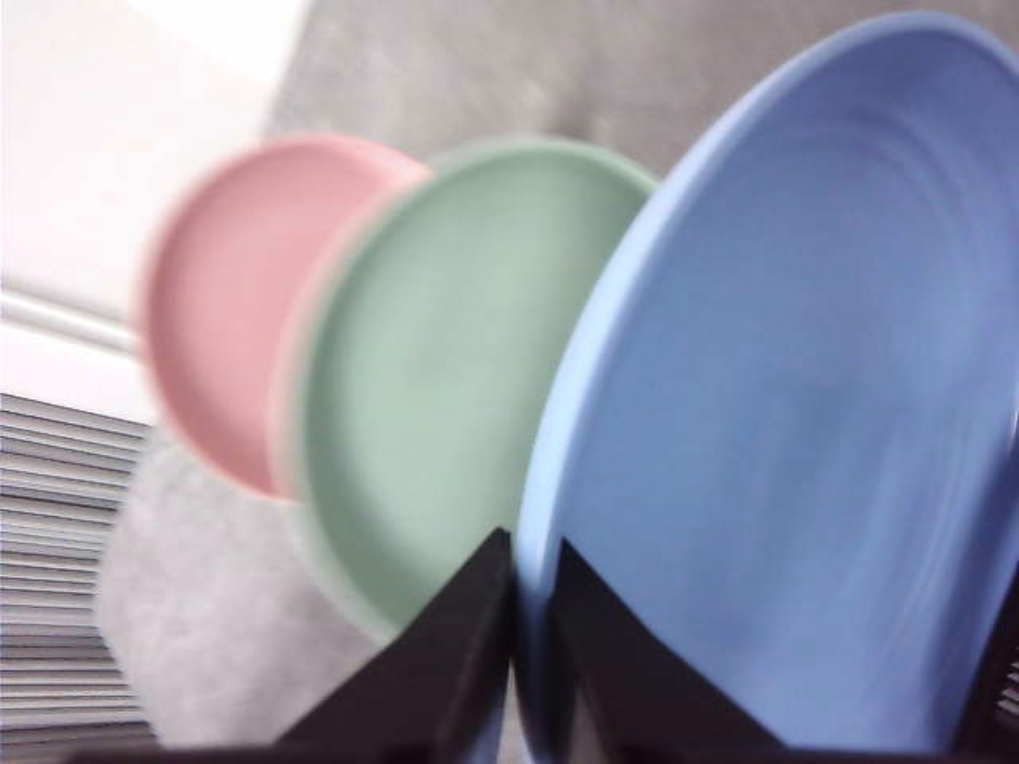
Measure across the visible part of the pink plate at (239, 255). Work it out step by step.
True size ≈ 16.9 cm
Edges: (186, 438), (323, 135)
Size in the image = √((323 − 186)² + (438 − 135)²) = 333 px
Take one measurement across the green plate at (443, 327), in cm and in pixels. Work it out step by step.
True size ≈ 16.8 cm
Edges: (339, 601), (529, 138)
Size in the image = √((529 − 339)² + (601 − 138)²) = 500 px
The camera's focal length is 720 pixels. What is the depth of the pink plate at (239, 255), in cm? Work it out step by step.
Distance from the camera = focal length × true size / size in the image = 720 × 16.9 / 333 = 36.5 cm
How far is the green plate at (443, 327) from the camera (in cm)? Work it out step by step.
Distance from the camera = focal length × true size / size in the image = 720 × 16.8 / 500 = 24.2 cm
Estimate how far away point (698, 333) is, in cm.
14.9
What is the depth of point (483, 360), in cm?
27.1
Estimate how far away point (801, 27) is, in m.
0.363
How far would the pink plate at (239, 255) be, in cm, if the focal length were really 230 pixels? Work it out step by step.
Distance from the camera = focal length × true size / size in the image = 230 × 16.9 / 333 = 11.7 cm
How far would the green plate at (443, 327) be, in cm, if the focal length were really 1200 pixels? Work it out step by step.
Distance from the camera = focal length × true size / size in the image = 1200 × 16.8 / 500 = 40.3 cm
